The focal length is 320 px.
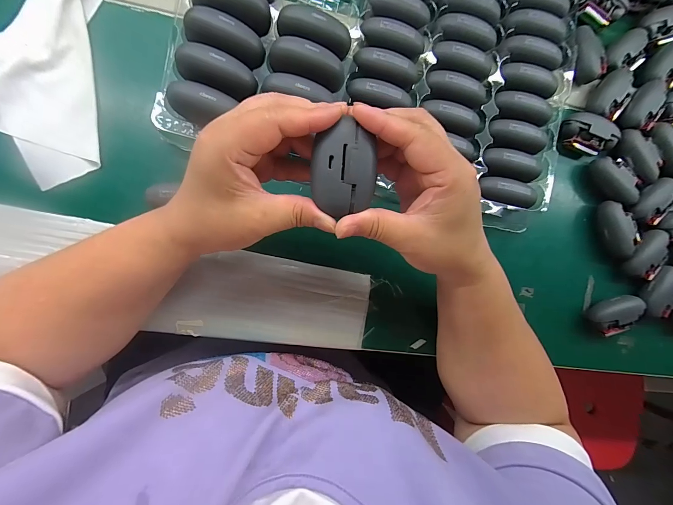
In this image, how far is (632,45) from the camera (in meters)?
0.360

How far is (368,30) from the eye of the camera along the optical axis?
1.012 ft

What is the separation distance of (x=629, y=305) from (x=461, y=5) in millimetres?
371

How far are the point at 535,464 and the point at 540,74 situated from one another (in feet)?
1.180

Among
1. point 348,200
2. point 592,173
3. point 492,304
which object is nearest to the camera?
point 348,200

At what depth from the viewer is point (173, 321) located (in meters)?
0.299

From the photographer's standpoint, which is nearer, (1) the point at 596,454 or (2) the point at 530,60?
(2) the point at 530,60

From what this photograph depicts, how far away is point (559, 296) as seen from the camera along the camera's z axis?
0.360 meters

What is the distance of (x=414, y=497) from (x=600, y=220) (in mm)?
356

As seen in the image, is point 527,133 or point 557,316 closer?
point 527,133

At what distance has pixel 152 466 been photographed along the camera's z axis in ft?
0.580

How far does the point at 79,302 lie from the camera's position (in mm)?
216

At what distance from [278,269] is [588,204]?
0.363m

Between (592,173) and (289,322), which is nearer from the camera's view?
(289,322)

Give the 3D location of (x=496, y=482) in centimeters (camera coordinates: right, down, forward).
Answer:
(11.4, 16.4, 22.4)

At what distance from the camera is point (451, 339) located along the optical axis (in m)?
0.291

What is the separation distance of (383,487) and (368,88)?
0.328 meters

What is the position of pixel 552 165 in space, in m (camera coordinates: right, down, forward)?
(0.225, -0.091, 0.329)

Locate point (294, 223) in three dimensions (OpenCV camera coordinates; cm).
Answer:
(-3.0, -2.1, 22.5)

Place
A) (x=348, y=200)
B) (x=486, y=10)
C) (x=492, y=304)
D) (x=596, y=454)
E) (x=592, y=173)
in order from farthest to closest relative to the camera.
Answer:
(x=596, y=454) > (x=592, y=173) > (x=486, y=10) > (x=492, y=304) > (x=348, y=200)

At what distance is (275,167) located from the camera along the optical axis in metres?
0.245

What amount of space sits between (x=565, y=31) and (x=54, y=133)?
516 mm

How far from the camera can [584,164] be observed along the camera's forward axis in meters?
0.367
